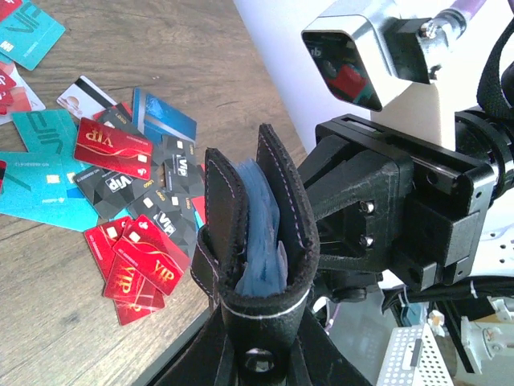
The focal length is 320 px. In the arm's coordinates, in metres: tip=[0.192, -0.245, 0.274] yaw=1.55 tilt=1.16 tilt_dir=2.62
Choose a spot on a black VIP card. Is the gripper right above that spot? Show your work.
Black VIP card: pixel (170, 211)
Where the gripper would land: (20, 346)
Gap right in the image ≈ 0.114 m
Gap up in the image ≈ 0.160 m
Image right, in the arm's axes = (cos(yaw), sin(yaw)) = (cos(1.55), sin(1.55)) = (0.021, 1.000)
Image up, in the arm's axes = (-sin(yaw), cos(yaw)) = (-1.000, 0.021)
Move = gap right × image right + gap up × image up = 0.114 × (0.021, 1.000) + 0.160 × (-1.000, 0.021) = (-0.158, 0.117) m
Goal = tip + move = (0.192, -0.245) + (-0.158, 0.117) = (0.034, -0.128) m
Length of the move = √((-0.158)² + 0.117²) = 0.197 m
Lined up (within 0.02 m)? 0.197 ≥ 0.02, so no
